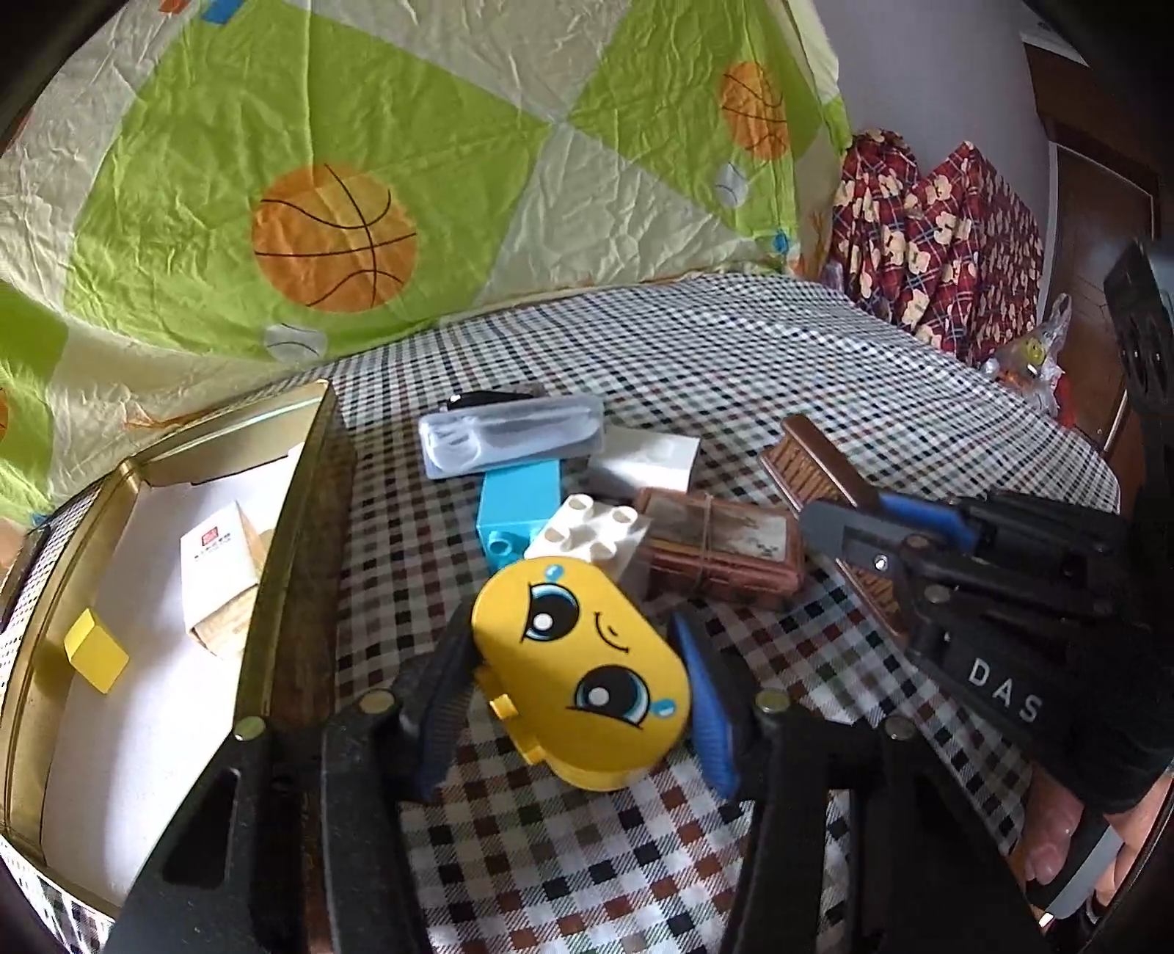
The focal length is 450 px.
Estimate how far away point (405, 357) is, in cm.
37.7
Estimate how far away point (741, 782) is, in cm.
6.2
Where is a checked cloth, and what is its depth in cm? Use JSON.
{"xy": [519, 859], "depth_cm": 9.5}
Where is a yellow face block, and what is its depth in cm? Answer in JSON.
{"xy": [588, 690], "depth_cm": 9.2}
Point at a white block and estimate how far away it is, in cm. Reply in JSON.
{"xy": [633, 461], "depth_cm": 19.7}
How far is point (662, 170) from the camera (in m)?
0.410
